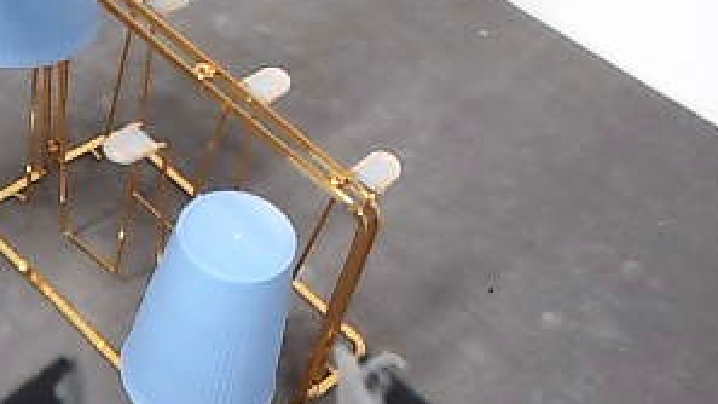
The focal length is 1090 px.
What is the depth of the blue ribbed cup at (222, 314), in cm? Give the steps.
Physical size: about 6.7 cm
Opposite edges: (142, 301), (283, 325)
Size in pixels = sqrt((283 - 142)^2 + (325 - 301)^2) = 143 px
Depth = focal length * physical size / size in pixels = 1090 * 6.7 / 143 = 51.1 cm
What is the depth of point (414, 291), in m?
0.685
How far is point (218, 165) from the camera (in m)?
0.726
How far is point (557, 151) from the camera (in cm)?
80.0
